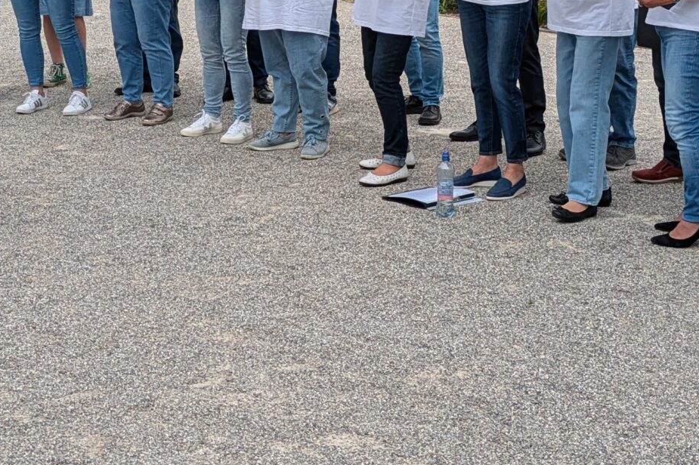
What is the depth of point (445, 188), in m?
6.219
